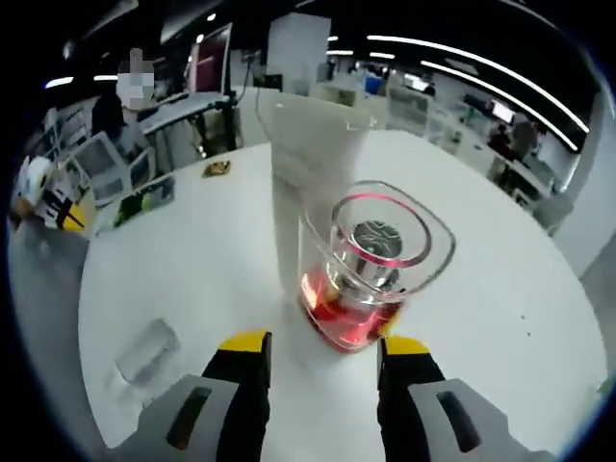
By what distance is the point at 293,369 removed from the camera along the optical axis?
159 millimetres

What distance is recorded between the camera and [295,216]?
113 millimetres

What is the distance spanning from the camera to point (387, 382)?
2.54 inches

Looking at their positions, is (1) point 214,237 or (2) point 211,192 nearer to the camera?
(1) point 214,237

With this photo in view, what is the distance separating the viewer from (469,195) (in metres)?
0.434

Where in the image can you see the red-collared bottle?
(371, 279)

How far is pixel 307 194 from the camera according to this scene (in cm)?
9.6

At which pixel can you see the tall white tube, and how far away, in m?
(313, 164), 0.084 m

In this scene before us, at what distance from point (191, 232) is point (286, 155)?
242 mm

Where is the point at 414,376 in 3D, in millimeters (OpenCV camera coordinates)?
(36, 53, 60)

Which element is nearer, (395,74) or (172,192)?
(172,192)

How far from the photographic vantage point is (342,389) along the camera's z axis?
0.489 ft

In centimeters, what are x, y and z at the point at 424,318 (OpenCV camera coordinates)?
(12.2, 9.0, 20.4)

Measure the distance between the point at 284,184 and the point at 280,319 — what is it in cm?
14.2

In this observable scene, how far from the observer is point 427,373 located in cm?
6.1

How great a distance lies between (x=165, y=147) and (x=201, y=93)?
1.141 metres

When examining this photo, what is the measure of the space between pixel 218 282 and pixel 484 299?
36.3 cm

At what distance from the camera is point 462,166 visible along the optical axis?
593mm

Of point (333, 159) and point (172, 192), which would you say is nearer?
point (333, 159)
